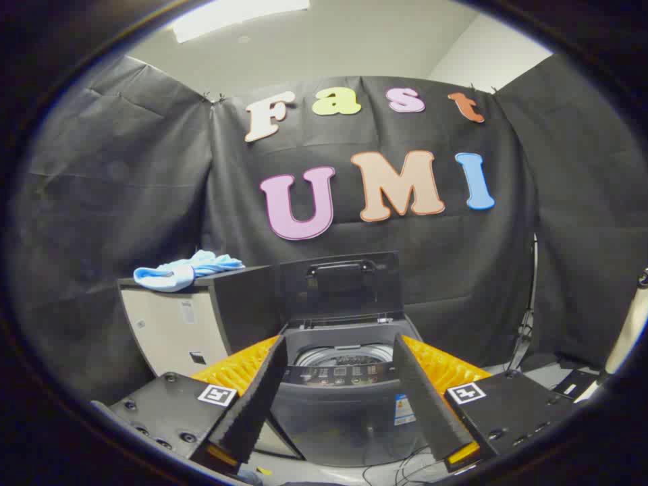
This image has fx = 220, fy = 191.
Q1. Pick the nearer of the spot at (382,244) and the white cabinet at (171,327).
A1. white cabinet at (171,327)

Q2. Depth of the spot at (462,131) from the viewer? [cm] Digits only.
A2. 71.6

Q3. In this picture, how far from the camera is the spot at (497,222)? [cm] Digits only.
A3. 70.0

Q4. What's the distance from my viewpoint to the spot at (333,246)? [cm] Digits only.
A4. 82.4

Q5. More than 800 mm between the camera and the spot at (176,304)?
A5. No.

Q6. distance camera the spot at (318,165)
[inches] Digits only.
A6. 32.2

